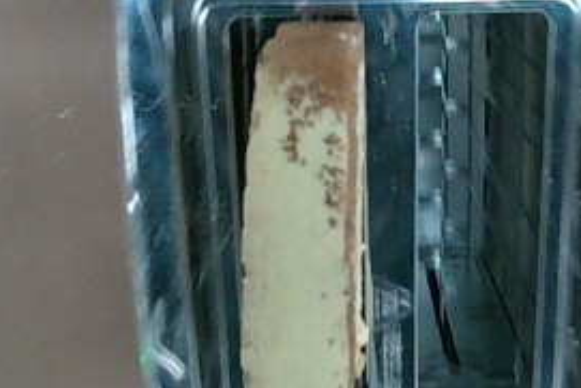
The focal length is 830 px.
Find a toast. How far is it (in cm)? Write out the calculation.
Pixel: (309, 224)
Opposite edges: (241, 296), (365, 296)
Size in the image = 365 - 241 = 124 px
Actual size ≈ 2.0 cm
Distance from the camera = focal length * actual size / size in the image = 830 * 2.0 / 124 = 13.4 cm
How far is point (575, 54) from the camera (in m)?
0.23
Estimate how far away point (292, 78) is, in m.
0.14
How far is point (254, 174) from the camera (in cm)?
13.3
